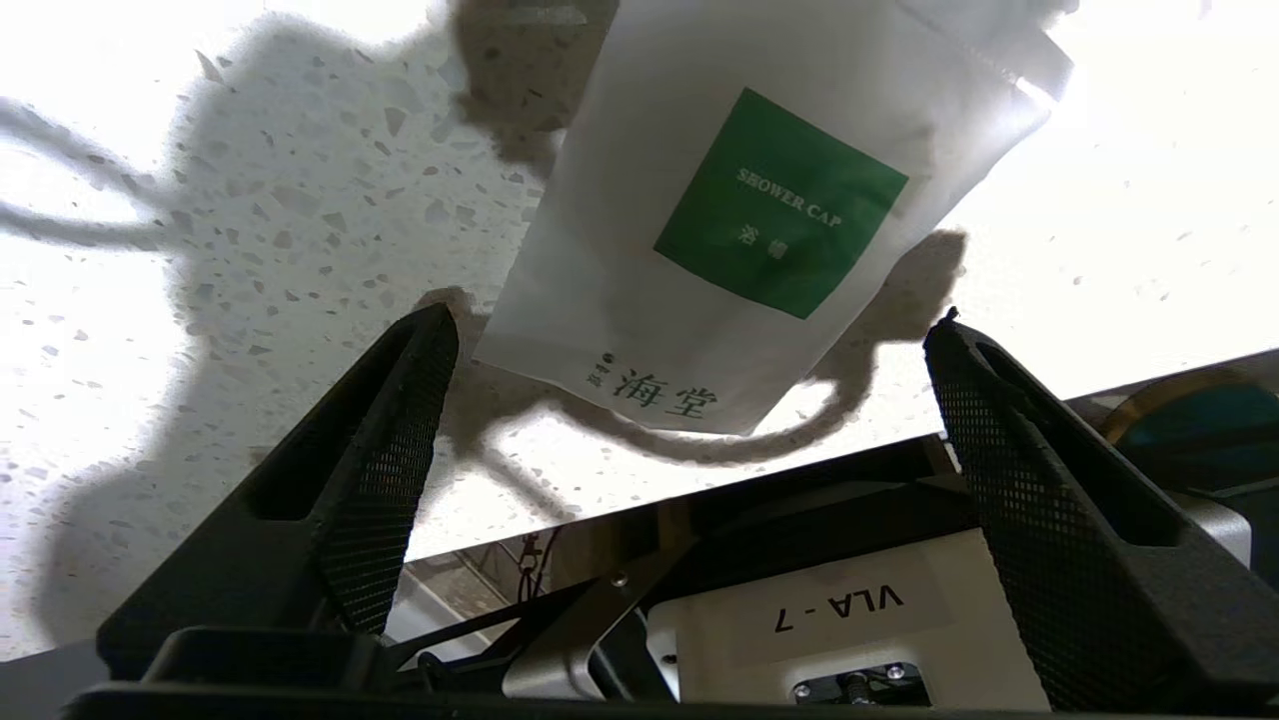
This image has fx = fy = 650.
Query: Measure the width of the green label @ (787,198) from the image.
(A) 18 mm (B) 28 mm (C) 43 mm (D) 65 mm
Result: B
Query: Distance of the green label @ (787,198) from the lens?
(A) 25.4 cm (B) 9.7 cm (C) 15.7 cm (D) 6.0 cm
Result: B
